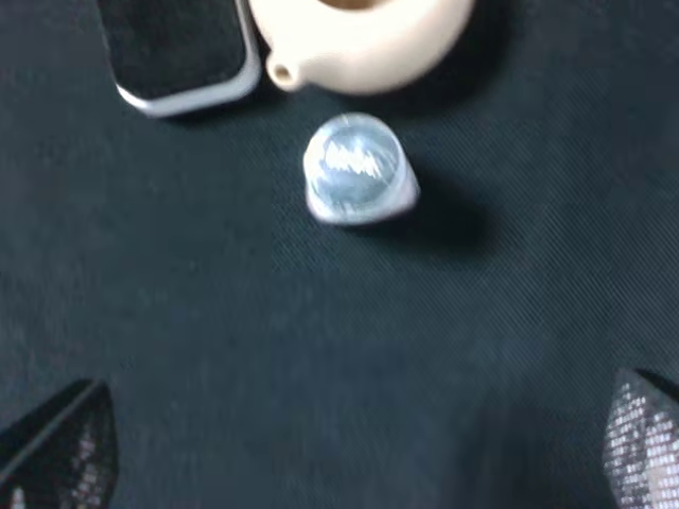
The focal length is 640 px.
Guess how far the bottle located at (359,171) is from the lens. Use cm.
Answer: I'd say 21.0 centimeters.
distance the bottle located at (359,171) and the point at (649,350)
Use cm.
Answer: The distance is about 16.2 centimeters.
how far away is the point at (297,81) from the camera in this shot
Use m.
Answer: It's about 0.233 meters away.
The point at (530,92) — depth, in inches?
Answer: The depth is 11.1 inches.
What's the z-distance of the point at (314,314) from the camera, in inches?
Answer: 11.4 inches.
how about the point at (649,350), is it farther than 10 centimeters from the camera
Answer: Yep
